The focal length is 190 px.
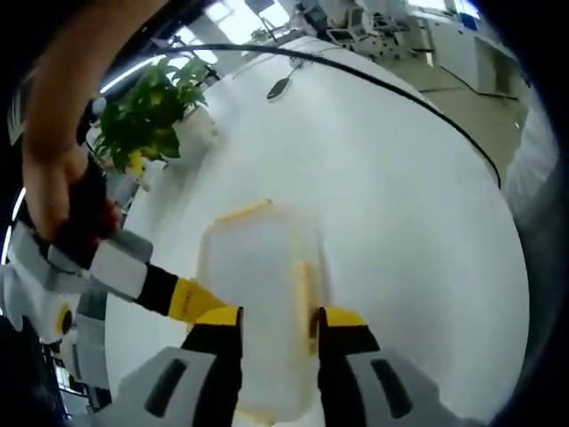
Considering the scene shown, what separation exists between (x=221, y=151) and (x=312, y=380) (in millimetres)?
460

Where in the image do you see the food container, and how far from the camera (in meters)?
(258, 303), 0.197 meters

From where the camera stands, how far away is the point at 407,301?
0.13 meters

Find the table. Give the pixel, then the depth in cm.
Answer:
(400, 205), 17.2 cm

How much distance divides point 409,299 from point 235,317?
14.6 centimetres

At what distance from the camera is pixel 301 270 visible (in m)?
0.19

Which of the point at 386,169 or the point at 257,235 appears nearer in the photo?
the point at 386,169

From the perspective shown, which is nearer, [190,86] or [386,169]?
[386,169]

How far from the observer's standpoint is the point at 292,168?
274 millimetres

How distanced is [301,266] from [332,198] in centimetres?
8.7

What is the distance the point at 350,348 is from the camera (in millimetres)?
64

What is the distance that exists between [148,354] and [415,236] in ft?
1.68

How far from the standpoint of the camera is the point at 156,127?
0.32 m

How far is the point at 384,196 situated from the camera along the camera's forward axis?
0.609 ft

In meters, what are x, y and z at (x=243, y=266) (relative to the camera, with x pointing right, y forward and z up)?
(-0.053, 0.231, -0.067)

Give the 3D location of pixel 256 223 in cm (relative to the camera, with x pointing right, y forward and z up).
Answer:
(-3.8, 25.5, -1.3)

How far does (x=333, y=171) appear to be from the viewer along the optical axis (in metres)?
0.23

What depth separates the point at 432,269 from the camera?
0.13 meters

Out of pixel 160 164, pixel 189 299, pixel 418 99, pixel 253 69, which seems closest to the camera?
pixel 189 299
